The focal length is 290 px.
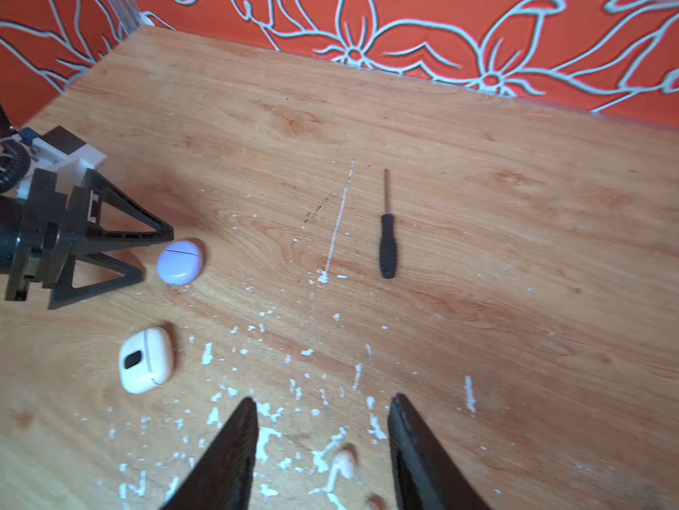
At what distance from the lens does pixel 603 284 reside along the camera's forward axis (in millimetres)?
320

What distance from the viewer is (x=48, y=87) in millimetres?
503

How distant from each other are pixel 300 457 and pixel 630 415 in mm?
290

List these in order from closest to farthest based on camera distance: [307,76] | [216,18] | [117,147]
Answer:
[117,147] → [307,76] → [216,18]

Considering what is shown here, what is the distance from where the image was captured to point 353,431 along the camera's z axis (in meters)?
0.259

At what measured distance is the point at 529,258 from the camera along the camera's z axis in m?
0.333

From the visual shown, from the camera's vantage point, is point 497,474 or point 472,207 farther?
point 472,207

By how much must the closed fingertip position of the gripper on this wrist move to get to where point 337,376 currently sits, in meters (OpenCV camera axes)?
(0.004, 0.061, 0.183)

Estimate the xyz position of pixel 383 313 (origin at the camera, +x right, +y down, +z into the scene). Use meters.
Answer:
(0.045, 0.057, 0.305)

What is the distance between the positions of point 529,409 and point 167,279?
0.375m

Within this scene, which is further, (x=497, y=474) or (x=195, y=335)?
(x=195, y=335)

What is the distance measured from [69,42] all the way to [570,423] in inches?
36.45

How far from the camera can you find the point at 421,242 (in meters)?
0.342

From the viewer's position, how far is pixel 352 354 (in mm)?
287

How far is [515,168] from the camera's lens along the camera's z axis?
39.0 cm

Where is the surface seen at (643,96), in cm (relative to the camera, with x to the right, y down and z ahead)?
(43.2, -21.2, 42.5)

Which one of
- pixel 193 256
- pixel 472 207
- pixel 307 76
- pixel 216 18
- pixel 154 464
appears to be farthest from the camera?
pixel 216 18

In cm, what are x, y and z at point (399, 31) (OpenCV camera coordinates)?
(9.7, -33.9, 45.8)

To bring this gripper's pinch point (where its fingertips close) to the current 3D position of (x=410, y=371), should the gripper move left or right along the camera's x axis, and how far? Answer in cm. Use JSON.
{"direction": "right", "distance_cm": 7.4}

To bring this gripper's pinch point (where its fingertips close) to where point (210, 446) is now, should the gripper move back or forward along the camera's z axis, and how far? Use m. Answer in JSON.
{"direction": "back", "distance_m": 0.025}

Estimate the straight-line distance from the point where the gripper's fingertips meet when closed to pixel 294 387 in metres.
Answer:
0.195

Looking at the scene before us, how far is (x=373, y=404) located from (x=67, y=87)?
30.40 inches

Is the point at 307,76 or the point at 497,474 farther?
the point at 307,76

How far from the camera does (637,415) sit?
0.878 ft

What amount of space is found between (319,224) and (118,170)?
31.1 centimetres

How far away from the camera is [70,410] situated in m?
0.264

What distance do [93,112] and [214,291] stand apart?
40.1 cm
